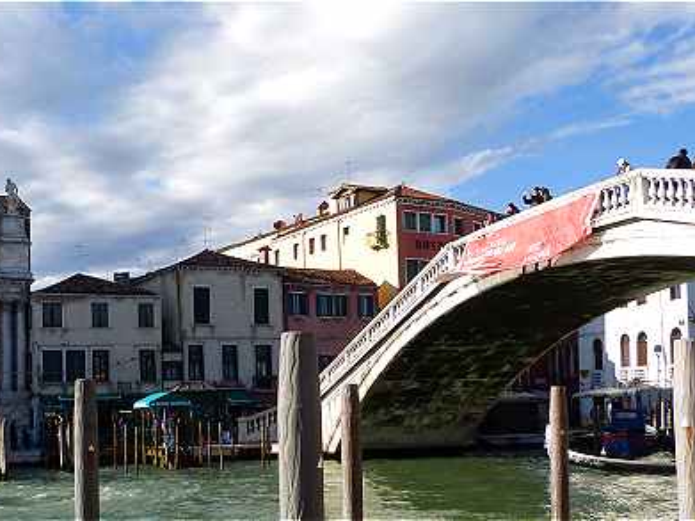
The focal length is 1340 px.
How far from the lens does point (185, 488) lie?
59.1ft

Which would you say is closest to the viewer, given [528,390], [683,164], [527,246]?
[683,164]

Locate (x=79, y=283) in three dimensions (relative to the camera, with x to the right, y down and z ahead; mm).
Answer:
(-5581, 482, 27532)

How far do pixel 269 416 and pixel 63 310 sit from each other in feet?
19.1

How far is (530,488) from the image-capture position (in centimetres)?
1760

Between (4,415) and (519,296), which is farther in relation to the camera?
(4,415)

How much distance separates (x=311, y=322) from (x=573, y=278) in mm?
12515

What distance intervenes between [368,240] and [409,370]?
9.07 m

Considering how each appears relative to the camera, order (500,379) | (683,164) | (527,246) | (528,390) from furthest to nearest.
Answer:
(528,390) > (500,379) > (527,246) > (683,164)

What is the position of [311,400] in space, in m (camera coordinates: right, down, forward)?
(-0.15, 0.59, 5.62)

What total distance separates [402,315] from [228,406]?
5839mm

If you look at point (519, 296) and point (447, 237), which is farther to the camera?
point (447, 237)

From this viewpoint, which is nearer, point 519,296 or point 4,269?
point 519,296

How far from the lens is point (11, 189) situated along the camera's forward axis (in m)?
27.4

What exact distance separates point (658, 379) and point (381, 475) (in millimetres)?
10457

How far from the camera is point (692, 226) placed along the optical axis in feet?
42.9

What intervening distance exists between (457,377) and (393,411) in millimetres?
1467

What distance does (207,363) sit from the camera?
2814 centimetres

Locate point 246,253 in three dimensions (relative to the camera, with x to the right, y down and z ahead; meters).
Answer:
(-2.89, -0.20, 38.08)

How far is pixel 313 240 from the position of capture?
34306mm

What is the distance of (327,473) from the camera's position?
20609 mm

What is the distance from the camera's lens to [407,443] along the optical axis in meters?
26.1

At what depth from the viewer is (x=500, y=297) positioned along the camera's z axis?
1884 cm
